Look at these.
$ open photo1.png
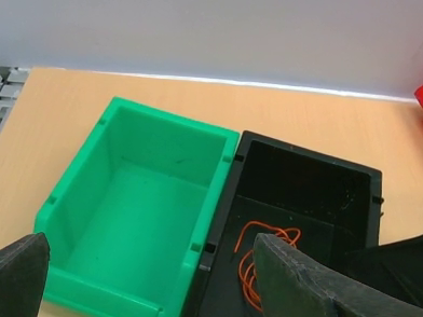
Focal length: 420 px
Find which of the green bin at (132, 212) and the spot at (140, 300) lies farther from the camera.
The green bin at (132, 212)
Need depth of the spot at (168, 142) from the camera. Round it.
39 cm
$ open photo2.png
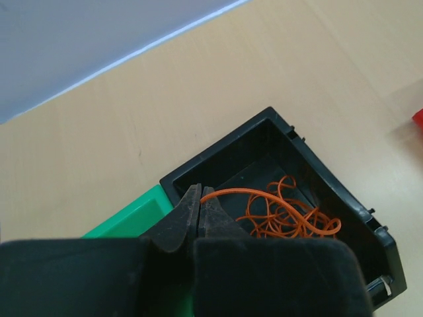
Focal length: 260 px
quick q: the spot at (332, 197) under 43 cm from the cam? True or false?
True
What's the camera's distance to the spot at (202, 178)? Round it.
25 cm
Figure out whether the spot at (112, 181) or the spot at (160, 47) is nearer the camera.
The spot at (112, 181)
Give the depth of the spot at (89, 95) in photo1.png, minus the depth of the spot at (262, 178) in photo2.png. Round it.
22 cm
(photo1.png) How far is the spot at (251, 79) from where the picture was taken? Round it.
55 cm
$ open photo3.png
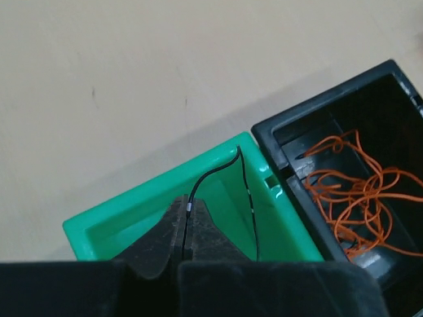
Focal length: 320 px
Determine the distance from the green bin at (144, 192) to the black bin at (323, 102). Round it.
13 cm
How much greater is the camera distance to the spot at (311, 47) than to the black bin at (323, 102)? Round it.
11 cm
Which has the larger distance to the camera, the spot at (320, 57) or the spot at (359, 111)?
The spot at (320, 57)
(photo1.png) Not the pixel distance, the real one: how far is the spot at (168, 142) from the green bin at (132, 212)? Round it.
7 cm
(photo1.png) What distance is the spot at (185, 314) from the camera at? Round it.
28 cm
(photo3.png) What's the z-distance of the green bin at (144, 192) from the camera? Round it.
18 cm
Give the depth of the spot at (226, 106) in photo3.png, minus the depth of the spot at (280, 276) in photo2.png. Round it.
25 cm
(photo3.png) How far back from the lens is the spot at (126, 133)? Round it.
27 cm
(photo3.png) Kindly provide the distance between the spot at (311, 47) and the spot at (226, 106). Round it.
11 cm
